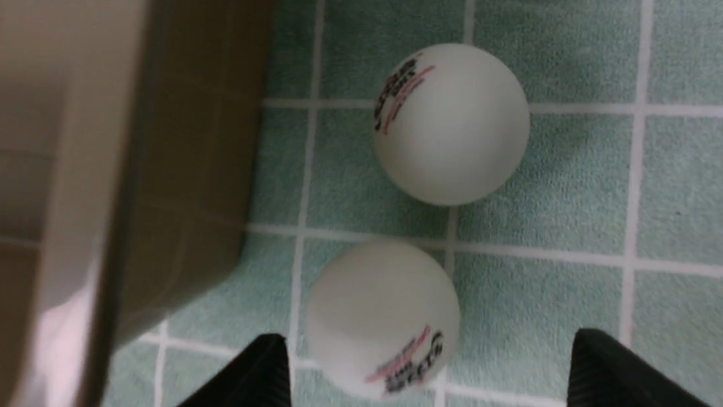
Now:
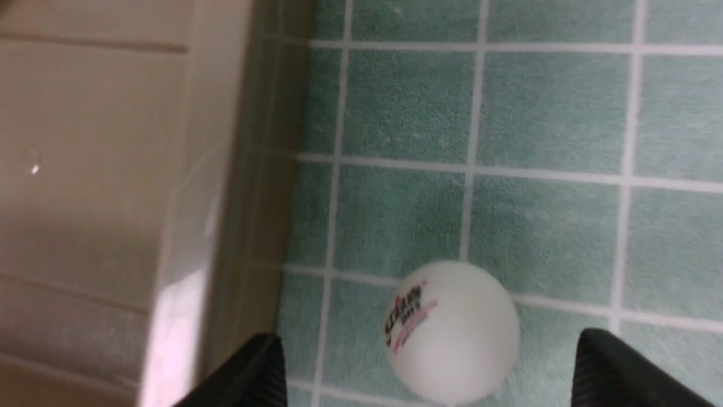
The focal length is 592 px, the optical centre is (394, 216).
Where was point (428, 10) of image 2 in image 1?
out of view
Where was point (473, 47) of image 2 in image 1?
out of view
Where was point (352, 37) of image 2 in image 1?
out of view
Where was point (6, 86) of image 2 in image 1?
out of view
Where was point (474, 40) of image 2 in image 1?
out of view
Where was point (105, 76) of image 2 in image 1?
out of view
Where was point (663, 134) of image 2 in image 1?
out of view
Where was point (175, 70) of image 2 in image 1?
out of view
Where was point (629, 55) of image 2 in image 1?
out of view
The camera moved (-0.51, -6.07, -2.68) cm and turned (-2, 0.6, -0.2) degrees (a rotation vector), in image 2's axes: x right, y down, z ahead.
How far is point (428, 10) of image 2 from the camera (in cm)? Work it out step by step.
Match in image 1: out of view, so can't triangulate
Estimated depth ≈ 21.5 cm
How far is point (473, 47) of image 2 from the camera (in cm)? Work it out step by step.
Match in image 1: out of view, so can't triangulate
Estimated depth ≈ 21.1 cm
